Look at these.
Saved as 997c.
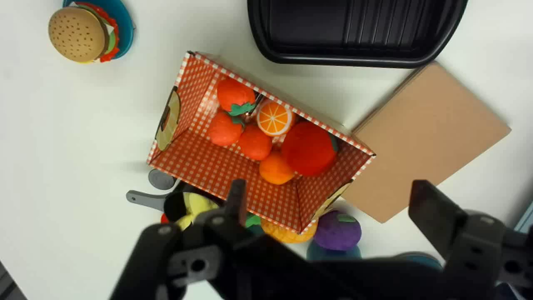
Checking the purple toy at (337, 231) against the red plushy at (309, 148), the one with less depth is the red plushy.
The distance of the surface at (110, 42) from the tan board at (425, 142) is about 48.1 cm.
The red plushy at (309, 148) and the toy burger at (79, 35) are 32.7 cm apart.
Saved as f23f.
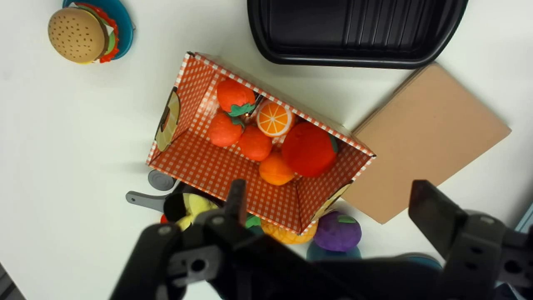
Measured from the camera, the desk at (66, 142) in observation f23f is 54.5 cm away.
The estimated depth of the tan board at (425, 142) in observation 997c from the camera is 47.4 cm.
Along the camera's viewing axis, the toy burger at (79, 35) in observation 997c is 38.0 cm out.
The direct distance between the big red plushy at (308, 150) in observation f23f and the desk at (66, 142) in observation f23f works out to 43.3 cm.
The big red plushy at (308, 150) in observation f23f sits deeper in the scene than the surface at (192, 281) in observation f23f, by 30.7 cm.
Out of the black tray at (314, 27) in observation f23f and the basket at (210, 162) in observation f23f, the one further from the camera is the basket.
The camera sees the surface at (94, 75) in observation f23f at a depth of 47.4 cm.
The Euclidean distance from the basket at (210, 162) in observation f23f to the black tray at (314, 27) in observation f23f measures 25.1 cm.
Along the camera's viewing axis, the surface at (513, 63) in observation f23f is 41.6 cm out.
